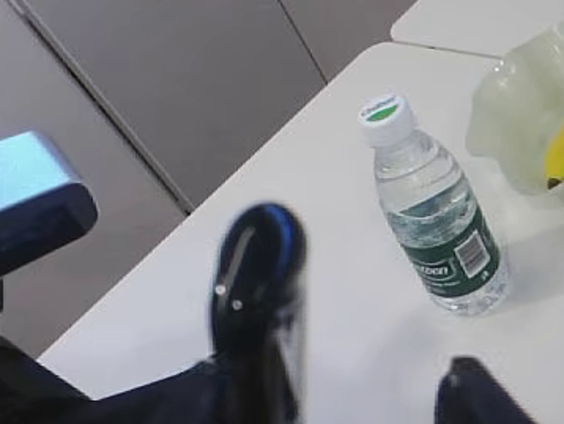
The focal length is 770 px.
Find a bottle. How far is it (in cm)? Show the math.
Pixel: (432, 210)
Edge pixels: (391, 225), (468, 185)
Apparent size = √((468 − 391)² + (225 − 185)²) = 87 px
Real size ≈ 5.7 cm
Depth = focal length × real size / apparent size = 770 × 5.7 / 87 = 50.4 cm
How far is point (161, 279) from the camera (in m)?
0.78
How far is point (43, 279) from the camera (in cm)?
129.4
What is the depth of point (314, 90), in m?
1.57
